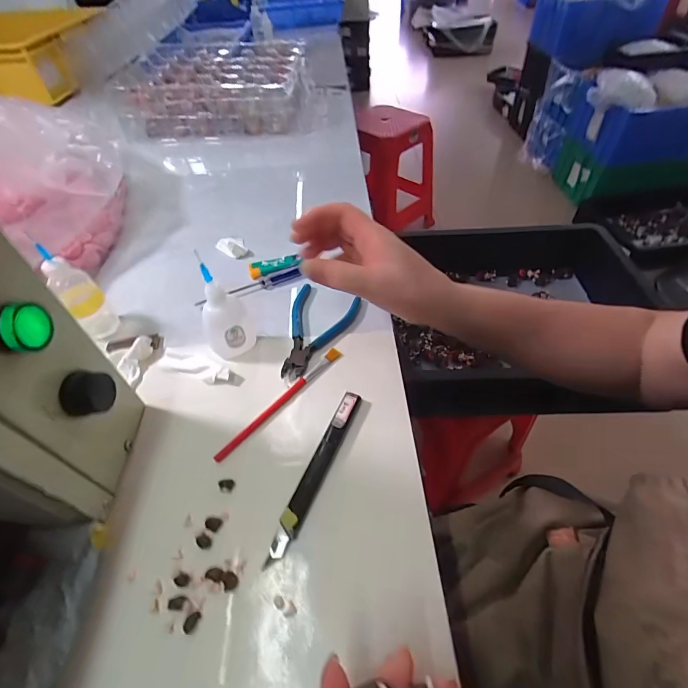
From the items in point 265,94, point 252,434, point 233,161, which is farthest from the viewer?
point 233,161

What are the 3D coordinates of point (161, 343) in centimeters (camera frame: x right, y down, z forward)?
(-19.0, -0.1, 38.8)

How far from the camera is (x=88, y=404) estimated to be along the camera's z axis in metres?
0.248

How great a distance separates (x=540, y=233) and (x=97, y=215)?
816 mm

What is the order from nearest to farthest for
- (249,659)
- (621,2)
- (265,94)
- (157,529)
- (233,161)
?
(249,659)
(157,529)
(265,94)
(233,161)
(621,2)

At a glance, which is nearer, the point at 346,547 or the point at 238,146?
the point at 346,547

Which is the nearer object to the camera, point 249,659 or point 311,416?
point 249,659

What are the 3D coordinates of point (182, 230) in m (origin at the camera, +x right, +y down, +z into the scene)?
(-0.222, -0.156, 0.513)

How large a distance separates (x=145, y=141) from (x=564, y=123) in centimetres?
204.8

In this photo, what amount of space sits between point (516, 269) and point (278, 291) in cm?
64.9

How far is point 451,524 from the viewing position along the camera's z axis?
0.398 meters

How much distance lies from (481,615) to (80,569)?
12.07 inches

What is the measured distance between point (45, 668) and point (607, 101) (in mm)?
2203

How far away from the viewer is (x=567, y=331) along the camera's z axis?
325 mm

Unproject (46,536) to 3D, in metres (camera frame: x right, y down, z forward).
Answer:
(-0.199, 0.129, 0.249)

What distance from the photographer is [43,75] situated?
2.739 feet

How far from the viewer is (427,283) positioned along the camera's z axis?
298mm

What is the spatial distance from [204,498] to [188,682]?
103mm

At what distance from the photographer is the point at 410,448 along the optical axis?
30.4 centimetres

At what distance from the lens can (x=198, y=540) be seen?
26.0 cm

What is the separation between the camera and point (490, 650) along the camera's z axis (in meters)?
0.292

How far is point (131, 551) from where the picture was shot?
261 mm
